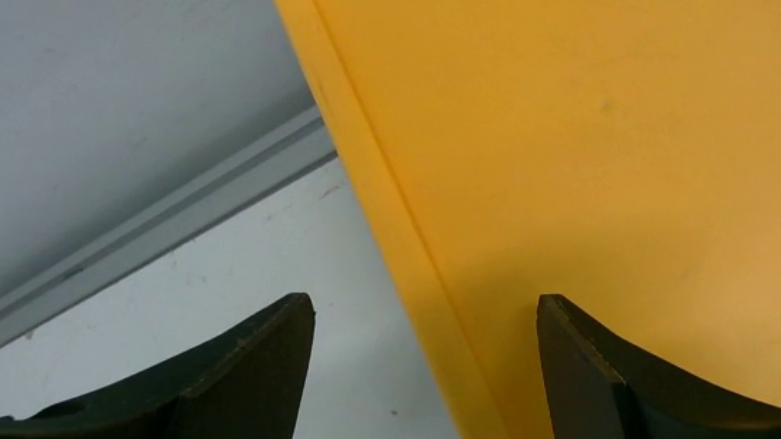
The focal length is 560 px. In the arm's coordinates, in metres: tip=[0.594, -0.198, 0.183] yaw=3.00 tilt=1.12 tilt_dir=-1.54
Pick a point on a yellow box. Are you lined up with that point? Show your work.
Yellow box: pixel (620, 101)
Where the gripper would land if it went straight down: (440, 310)
Error right in the picture ≈ 0.054 m
Error up in the picture ≈ 0.056 m
Picture right, in the arm's axes = (cos(yaw), sin(yaw)) = (cos(3.00), sin(3.00)) = (-0.990, 0.141)
Picture up, in the arm's axes = (-sin(yaw), cos(yaw)) = (-0.141, -0.990)
Move = error right × picture right + error up × picture up = 0.054 × (-0.990, 0.141) + 0.056 × (-0.141, -0.990) = (-0.061, -0.048) m
New position = tip + move = (0.594, -0.198) + (-0.061, -0.048) = (0.533, -0.246) m
Length of the move = √((-0.061)² + (-0.048)²) = 0.078 m
Lined up (within 0.02 m)? 0.078 ≥ 0.02, so no
